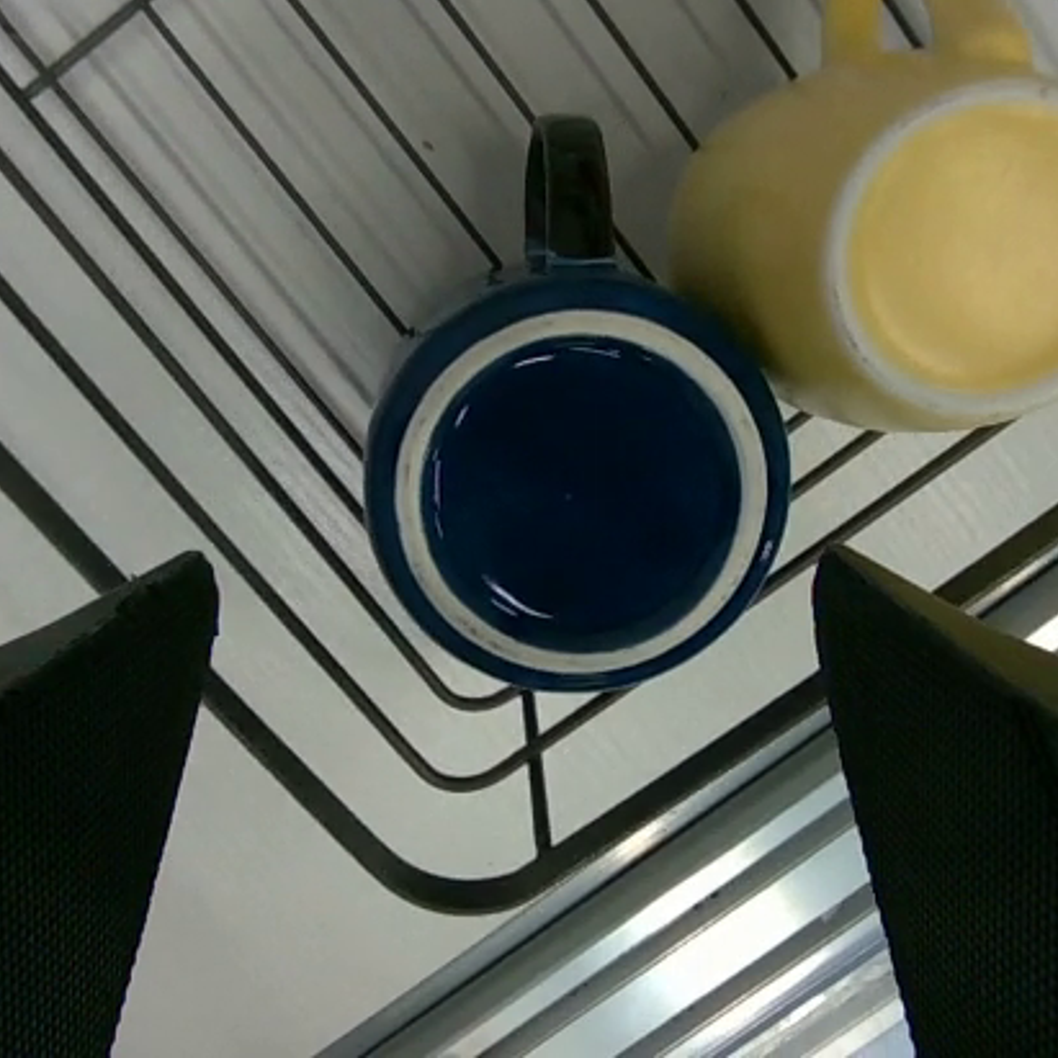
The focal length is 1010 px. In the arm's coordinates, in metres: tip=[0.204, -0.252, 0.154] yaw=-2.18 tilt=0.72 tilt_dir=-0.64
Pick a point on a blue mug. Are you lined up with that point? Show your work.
Blue mug: at (580, 441)
Spot straight below the gripper: (503, 509)
Error right in the image ~ 0.014 m
Error up in the image ~ 0.013 m
Image right, in the arm's axes = (cos(yaw), sin(yaw)) = (cos(-2.18), sin(-2.18)) = (-0.572, -0.820)
Image up, in the arm's axes = (-sin(yaw), cos(yaw)) = (0.820, -0.572)
Move = error right * image right + error up * image up = 0.014 * (-0.572, -0.820) + 0.013 * (0.820, -0.572) = (0.003, -0.019) m
New position = tip + move = (0.204, -0.252) + (0.003, -0.019) = (0.207, -0.271) m
Length of the move = sqrt(0.003**2 + (-0.019)**2) = 0.019 m
Lined up (within 0.02 m)? 0.019 < 0.02, so yes
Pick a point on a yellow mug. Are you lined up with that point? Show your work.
Yellow mug: at (922, 227)
Spot straight below the gripper: (503, 509)
Error right in the image ~ 0.069 m
Error up in the image ~ 0.050 m
Image right, in the arm's axes = (cos(yaw), sin(yaw)) = (cos(-2.18), sin(-2.18)) = (-0.572, -0.820)
Image up, in the arm's axes = (-sin(yaw), cos(yaw)) = (0.820, -0.572)
Move = error right * image right + error up * image up = 0.069 * (-0.572, -0.820) + 0.050 * (0.820, -0.572) = (0.002, -0.085) m
New position = tip + move = (0.204, -0.252) + (0.002, -0.085) = (0.206, -0.337) m
Length of the move = sqrt(0.002**2 + (-0.085)**2) = 0.085 m
Lined up (within 0.02 m)? 0.085 >= 0.02, so no
